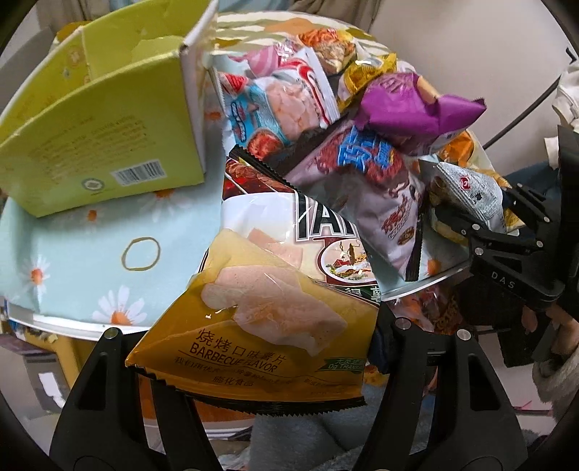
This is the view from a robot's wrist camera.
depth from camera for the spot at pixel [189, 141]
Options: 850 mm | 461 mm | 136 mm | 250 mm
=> 136 mm
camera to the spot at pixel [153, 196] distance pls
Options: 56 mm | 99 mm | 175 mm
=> 175 mm
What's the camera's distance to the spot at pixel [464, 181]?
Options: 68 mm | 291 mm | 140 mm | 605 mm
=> 140 mm
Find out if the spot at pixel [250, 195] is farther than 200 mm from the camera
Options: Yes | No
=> No
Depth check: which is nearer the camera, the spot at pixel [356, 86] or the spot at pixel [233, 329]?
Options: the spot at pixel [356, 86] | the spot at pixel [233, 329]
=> the spot at pixel [233, 329]
